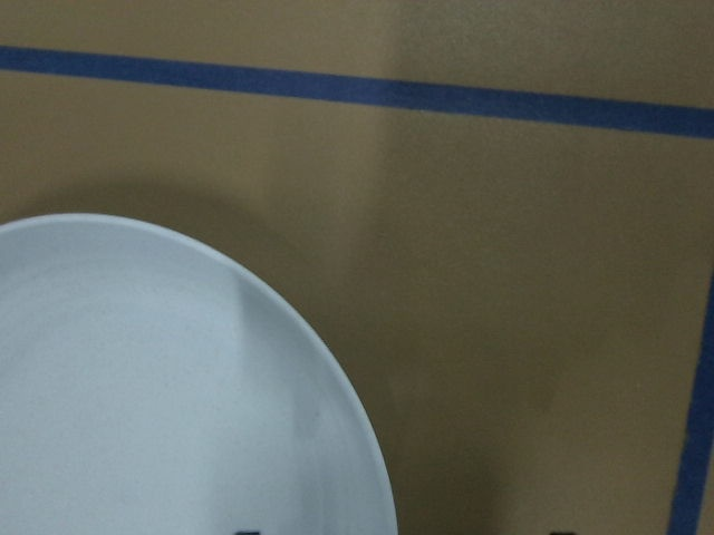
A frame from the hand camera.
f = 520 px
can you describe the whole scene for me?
a pale, round plate or shallow dish sits on a tan surface, partly cut off at the left and bottom of the view. dark blue stripes run across the top and down the right side of the surface. the plate looks empty, and soft shadows fall over it and the surface, with small dark tips just showing at the bottom edge.

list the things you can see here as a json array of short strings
["pale round plate", "tan surface", "dark blue stripes", "small dark tips at the bottom edge"]

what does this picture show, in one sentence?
it's a close-up view of part of a pale round plate resting on a tan surface marked with dark blue lines.

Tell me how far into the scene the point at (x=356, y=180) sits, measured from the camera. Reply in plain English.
Around 194 millimeters.

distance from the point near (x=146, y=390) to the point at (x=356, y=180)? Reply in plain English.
Around 116 millimeters.

